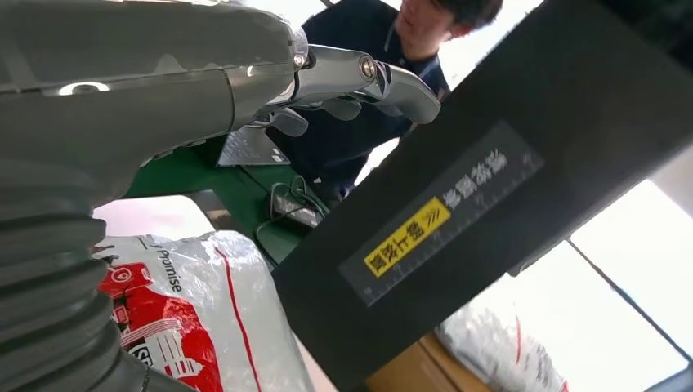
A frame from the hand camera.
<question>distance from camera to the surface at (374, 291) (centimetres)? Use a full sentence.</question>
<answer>In this image, the depth of the surface at (374, 291) is roughly 35.2 centimetres.</answer>
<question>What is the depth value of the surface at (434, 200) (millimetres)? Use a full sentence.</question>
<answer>The surface at (434, 200) has a depth from the camera of 322 millimetres.</answer>
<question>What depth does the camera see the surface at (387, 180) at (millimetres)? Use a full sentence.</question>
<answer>Along the camera's viewing axis, the surface at (387, 180) is 337 millimetres out.</answer>
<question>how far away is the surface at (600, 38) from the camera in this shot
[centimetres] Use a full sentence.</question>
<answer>The estimated depth of the surface at (600, 38) from the camera is 26.7 centimetres.</answer>
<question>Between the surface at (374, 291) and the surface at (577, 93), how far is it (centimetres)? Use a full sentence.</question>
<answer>The surface at (577, 93) and the surface at (374, 291) are 24.6 centimetres apart.</answer>
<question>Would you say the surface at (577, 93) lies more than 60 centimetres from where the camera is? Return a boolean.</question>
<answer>False</answer>
